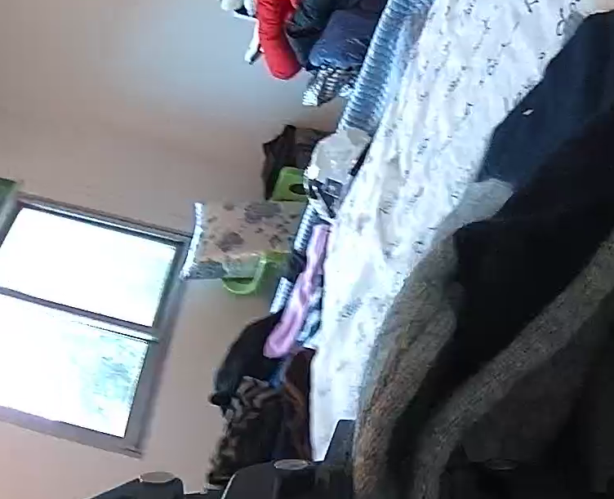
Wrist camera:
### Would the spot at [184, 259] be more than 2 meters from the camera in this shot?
yep

